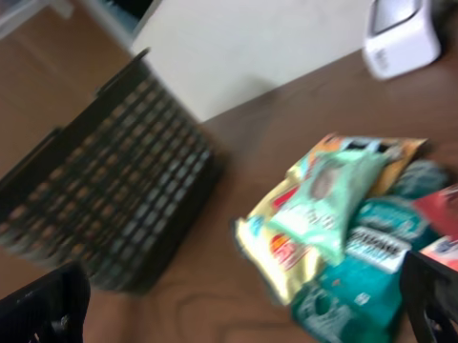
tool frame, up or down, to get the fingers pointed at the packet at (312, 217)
down
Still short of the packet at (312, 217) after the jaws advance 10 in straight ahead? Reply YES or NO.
NO.
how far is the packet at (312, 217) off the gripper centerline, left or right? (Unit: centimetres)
6.7 right
